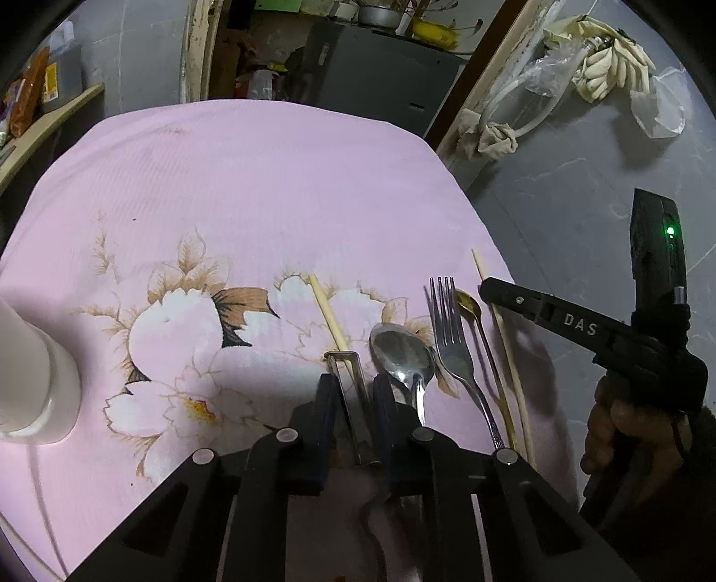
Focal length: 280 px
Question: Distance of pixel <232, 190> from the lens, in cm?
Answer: Pixel <232, 190> sits about 16.3 centimeters away.

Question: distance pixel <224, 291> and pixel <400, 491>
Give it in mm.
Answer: Roughly 118 millimeters in a straight line.

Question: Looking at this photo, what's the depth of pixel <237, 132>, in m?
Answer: I'd say 0.194 meters.

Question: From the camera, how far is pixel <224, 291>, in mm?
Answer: 129 millimeters, roughly.

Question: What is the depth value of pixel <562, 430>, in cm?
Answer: I'd estimate 15.6 centimeters.

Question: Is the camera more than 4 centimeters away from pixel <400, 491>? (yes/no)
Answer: yes

